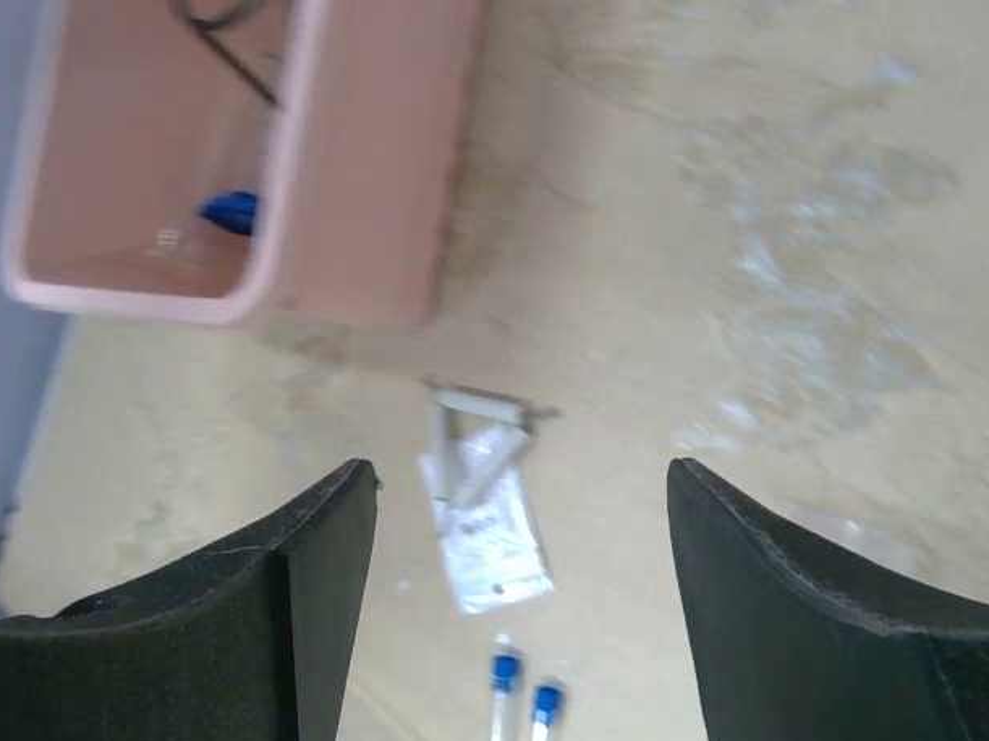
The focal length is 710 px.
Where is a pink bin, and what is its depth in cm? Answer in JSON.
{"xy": [149, 133], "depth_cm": 42.9}
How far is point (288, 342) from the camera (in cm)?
47.7
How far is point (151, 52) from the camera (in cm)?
42.5
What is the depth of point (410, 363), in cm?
42.8
